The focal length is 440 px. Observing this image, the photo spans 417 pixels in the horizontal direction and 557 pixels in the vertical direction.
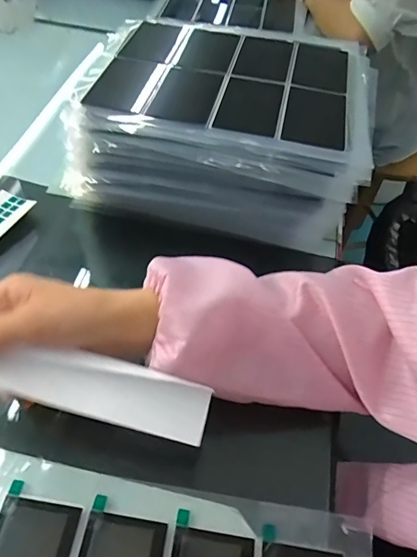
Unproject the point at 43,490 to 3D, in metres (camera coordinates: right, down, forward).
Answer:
(-0.112, 0.144, 0.297)

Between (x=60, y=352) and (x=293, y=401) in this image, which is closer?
(x=60, y=352)

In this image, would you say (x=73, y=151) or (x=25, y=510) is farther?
(x=73, y=151)

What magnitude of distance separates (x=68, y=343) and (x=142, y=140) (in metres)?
0.187

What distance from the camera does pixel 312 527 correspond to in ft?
0.963

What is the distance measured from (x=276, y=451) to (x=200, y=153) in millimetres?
252

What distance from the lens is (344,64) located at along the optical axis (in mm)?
435

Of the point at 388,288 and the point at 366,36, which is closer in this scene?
the point at 388,288

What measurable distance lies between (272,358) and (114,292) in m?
0.117

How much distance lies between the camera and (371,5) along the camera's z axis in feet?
2.255

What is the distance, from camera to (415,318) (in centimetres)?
29.9

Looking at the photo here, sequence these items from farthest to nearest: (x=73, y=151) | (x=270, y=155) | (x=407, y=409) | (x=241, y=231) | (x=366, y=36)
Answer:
(x=366, y=36) > (x=241, y=231) > (x=73, y=151) > (x=270, y=155) > (x=407, y=409)

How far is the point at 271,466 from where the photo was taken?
0.356 m

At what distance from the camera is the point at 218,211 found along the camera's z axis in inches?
16.33

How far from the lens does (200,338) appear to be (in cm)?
27.8

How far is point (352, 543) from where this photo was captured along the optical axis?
0.948ft

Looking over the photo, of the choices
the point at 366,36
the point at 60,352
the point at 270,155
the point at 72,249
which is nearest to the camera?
the point at 60,352

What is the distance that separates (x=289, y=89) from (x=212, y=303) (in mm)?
247

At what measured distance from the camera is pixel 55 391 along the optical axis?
0.871 ft

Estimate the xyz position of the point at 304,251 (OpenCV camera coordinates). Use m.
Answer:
(0.099, -0.028, 0.448)

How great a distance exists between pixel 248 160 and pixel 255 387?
0.591ft

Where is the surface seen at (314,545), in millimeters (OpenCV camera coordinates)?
(69, 174, 288)

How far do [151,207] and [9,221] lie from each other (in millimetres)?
147
